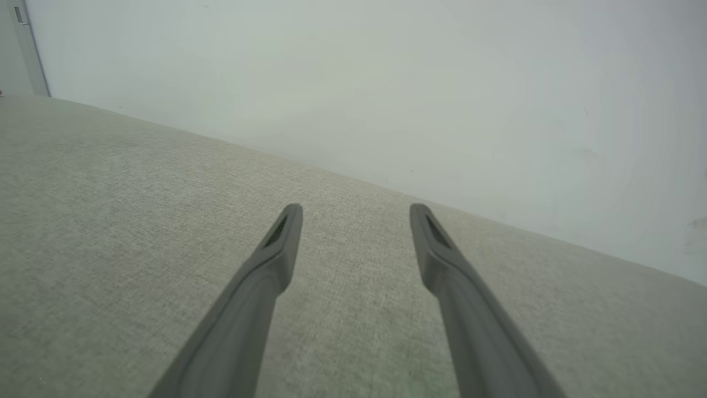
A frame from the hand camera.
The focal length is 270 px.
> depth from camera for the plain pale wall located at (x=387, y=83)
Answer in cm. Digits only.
42.2
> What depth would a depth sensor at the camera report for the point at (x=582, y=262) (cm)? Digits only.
22.9
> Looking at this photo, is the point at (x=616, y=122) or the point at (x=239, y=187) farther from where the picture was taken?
point at (x=616, y=122)
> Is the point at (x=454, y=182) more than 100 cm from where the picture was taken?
No
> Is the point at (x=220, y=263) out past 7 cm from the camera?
Yes
